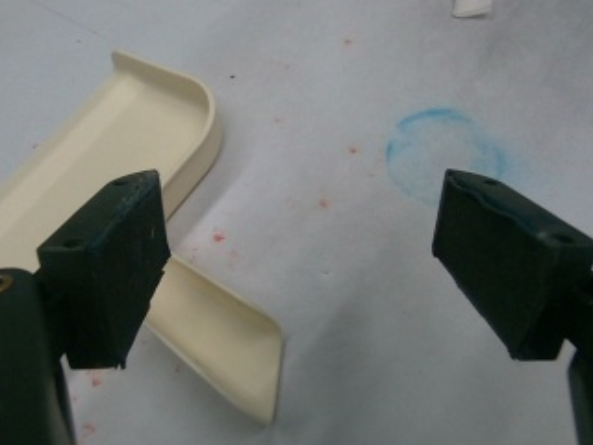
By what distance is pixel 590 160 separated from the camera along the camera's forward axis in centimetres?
15.6

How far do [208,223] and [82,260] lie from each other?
0.336 ft

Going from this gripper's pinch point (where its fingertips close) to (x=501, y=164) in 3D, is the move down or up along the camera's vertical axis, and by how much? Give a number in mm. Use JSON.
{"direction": "up", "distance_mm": 19}

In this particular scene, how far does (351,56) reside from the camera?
0.678ft

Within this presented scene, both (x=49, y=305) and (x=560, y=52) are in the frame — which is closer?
(x=49, y=305)

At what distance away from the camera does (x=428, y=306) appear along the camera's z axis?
140mm

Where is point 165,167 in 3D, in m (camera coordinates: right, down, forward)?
(-0.063, -0.026, 0.191)

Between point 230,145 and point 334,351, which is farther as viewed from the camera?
point 230,145

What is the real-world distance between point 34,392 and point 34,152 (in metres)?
0.208

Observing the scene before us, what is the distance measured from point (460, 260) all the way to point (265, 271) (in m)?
0.078

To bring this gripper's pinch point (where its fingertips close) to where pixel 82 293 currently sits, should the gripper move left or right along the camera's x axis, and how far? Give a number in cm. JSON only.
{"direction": "left", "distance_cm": 3.9}

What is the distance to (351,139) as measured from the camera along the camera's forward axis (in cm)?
18.0

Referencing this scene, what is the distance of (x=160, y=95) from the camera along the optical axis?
209mm

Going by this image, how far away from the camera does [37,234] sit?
0.186 meters

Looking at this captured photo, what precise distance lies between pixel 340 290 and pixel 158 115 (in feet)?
0.435

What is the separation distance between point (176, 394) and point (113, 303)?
77 millimetres

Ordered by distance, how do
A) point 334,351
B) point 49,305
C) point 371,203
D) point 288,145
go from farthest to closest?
point 288,145
point 371,203
point 334,351
point 49,305

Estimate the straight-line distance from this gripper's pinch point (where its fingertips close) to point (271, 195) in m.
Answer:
0.067

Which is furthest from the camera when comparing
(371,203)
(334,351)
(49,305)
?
(371,203)

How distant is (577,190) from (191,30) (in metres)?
0.219

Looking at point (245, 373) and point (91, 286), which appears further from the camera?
point (245, 373)

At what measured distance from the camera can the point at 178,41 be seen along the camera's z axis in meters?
0.241

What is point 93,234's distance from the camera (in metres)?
0.074

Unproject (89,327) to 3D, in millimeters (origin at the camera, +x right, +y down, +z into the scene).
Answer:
(-39, 20, 74)

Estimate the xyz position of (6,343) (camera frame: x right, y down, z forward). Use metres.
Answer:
(-0.042, 0.018, 0.056)

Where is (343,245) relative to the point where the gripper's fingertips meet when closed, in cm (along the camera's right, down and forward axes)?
(1.8, 1.3, 4.8)

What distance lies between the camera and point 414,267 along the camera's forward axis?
14.7 centimetres
